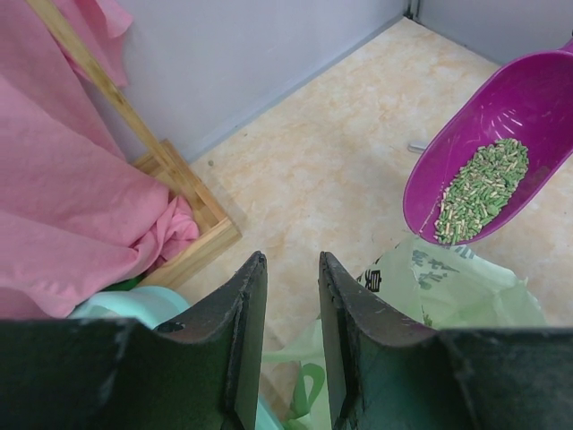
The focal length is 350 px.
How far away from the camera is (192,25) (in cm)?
53.7

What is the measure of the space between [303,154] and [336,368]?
0.57 metres

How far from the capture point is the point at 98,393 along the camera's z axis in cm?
3.0

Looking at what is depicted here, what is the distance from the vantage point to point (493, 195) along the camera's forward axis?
0.19 m

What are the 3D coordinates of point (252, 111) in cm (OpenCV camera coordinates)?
(-7.9, -21.0, 70.6)

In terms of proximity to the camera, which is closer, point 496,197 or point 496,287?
point 496,197

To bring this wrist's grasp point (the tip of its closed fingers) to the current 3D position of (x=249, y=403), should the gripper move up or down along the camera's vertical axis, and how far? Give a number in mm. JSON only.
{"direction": "down", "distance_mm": 28}

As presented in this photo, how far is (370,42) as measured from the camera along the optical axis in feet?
2.45

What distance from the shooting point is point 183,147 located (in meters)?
0.68

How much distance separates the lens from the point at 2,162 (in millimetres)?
332

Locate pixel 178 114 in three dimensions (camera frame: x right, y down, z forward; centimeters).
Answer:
(-20.2, -18.2, 62.7)

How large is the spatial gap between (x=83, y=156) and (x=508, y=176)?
0.44m

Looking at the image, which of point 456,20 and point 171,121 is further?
point 456,20

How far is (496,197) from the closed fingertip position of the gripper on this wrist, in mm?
119

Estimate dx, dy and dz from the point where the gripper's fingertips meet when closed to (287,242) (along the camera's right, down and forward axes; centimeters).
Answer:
(-0.6, 2.4, 41.0)

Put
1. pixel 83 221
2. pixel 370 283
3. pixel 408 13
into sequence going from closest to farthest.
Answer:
1. pixel 370 283
2. pixel 83 221
3. pixel 408 13

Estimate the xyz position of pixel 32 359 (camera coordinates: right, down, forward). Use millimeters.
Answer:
(-24, 13, 32)

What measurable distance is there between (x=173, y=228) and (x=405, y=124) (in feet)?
1.45

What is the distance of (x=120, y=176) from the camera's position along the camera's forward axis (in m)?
0.49

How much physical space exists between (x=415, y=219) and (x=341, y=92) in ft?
1.85

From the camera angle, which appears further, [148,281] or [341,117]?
[341,117]

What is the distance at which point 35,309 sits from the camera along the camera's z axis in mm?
376

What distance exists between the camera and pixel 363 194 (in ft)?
1.89

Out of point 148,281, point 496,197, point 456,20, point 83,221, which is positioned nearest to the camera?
point 496,197

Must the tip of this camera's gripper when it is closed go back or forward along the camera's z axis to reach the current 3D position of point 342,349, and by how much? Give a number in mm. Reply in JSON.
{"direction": "back", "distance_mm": 77}

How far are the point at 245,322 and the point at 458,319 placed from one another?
284 mm

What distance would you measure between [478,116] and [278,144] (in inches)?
19.01
